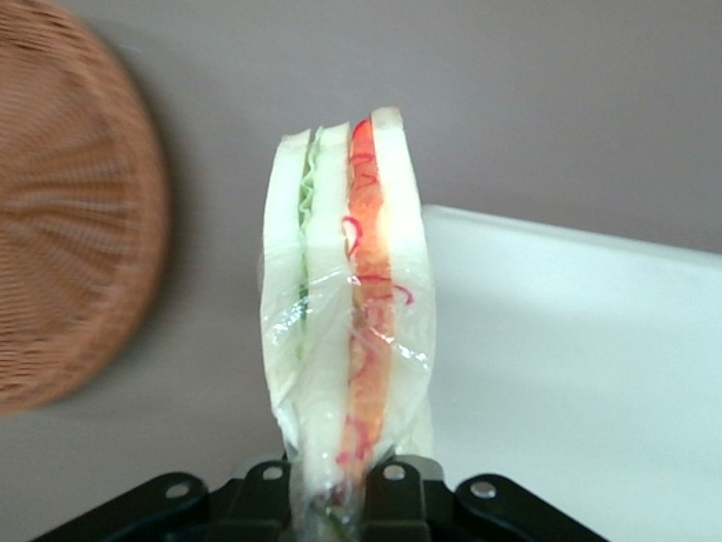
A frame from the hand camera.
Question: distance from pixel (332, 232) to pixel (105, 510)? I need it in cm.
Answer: 9.1 centimeters

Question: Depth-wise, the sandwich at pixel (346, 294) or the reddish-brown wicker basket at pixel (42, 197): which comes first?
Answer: the sandwich

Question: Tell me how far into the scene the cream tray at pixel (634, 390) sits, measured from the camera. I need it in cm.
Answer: 39.1 centimeters

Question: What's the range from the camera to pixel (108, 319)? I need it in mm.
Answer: 354 millimeters

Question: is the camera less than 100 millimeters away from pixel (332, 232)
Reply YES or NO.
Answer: NO

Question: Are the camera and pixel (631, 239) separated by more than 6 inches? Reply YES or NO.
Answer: YES

